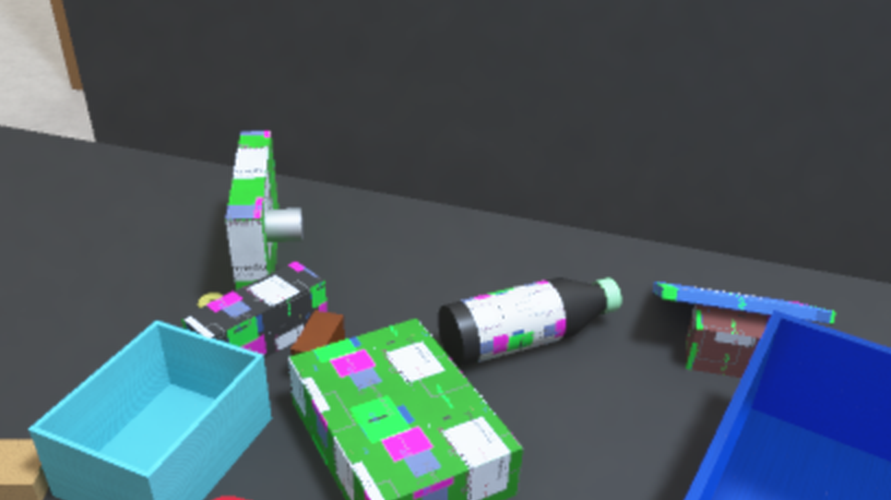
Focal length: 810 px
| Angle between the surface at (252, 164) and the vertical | 90 deg |
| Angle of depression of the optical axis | 33 deg |
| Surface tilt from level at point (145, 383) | 90 deg |
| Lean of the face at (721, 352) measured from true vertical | 0 deg |
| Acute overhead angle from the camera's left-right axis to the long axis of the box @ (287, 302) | 46 deg |
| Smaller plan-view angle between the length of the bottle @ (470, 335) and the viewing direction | 65 deg |
